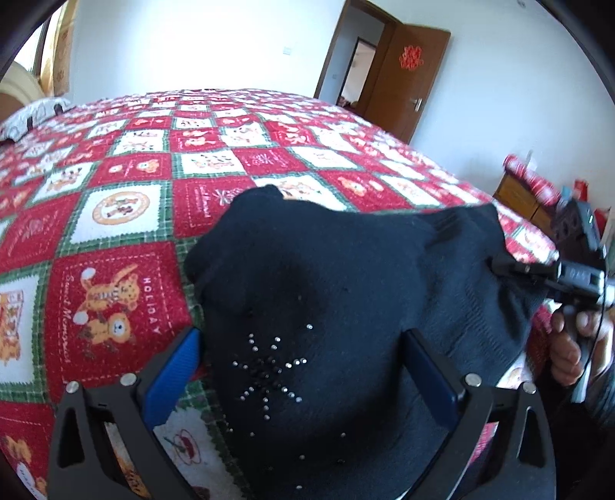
Locate a red patchwork bedspread with one point.
=> (115, 239)
How far does the spot at pixel (212, 268) lie from the point of view of this shot in cm?
=> 11.3
Find a brown door and give the pixel.
=> (407, 77)
